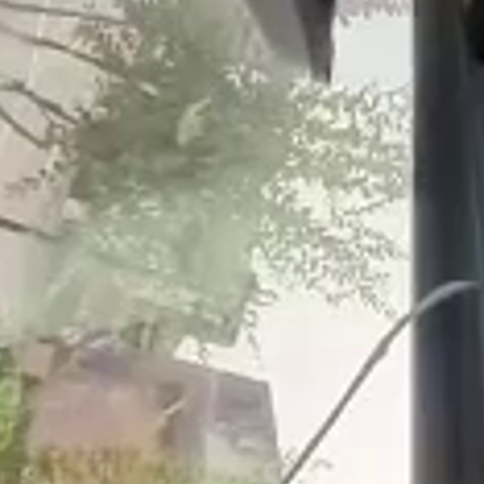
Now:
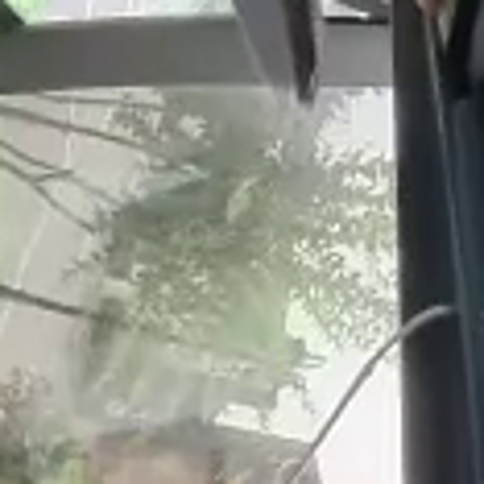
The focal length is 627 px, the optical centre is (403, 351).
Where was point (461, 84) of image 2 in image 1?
moved
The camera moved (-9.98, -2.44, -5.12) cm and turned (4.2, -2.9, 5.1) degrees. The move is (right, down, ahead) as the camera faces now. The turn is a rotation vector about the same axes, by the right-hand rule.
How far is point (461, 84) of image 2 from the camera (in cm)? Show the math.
Same point in image 1: it moved, so can't triangulate
Depth ~ 17.7 cm
